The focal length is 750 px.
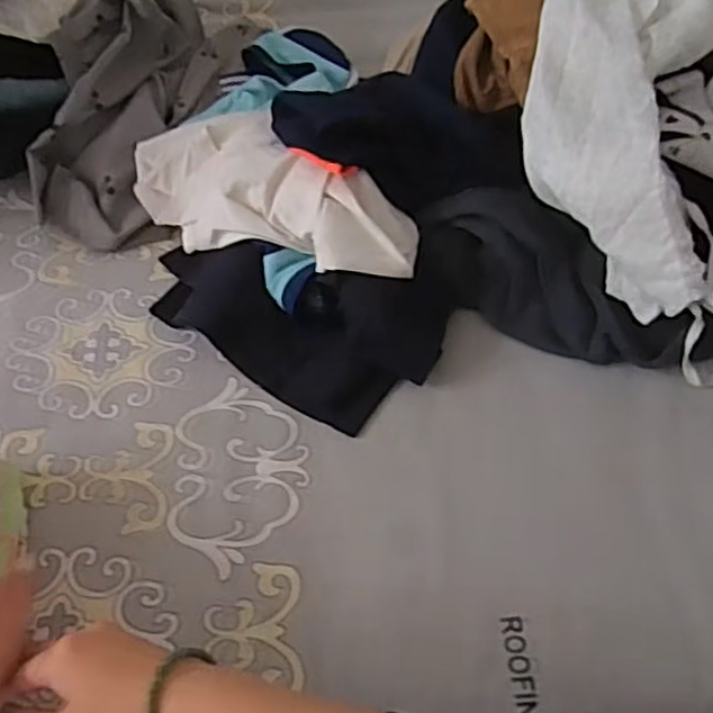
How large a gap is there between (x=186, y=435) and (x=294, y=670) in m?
0.225

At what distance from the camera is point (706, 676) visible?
541 millimetres

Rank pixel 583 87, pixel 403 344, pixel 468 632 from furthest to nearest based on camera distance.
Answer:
pixel 403 344 → pixel 583 87 → pixel 468 632

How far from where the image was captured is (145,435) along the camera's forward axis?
2.176ft

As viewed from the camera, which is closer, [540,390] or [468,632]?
[468,632]

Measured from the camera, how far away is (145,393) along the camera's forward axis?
0.691 meters

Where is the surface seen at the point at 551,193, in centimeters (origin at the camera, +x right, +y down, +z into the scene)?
(16.6, -13.8, 63.8)

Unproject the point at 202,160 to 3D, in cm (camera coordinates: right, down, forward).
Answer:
(-16.2, -20.6, 78.3)

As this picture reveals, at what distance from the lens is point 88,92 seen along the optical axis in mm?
799

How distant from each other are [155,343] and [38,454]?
148 mm

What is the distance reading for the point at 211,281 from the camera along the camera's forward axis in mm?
744

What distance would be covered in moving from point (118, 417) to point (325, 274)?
0.229 metres

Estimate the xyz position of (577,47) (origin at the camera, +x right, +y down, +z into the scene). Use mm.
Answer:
(184, -257, 624)

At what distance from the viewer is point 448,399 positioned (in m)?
0.669

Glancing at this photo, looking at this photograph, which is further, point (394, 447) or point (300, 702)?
point (394, 447)

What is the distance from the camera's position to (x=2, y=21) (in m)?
0.792

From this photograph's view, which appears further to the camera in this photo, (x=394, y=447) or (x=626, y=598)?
(x=394, y=447)

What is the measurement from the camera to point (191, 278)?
759 mm

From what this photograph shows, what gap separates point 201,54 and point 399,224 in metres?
0.385

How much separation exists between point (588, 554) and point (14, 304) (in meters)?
0.592

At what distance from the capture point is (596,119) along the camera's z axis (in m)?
0.605

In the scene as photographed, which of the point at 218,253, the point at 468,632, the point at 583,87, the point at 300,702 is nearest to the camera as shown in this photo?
the point at 300,702

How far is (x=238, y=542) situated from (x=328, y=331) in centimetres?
20.6
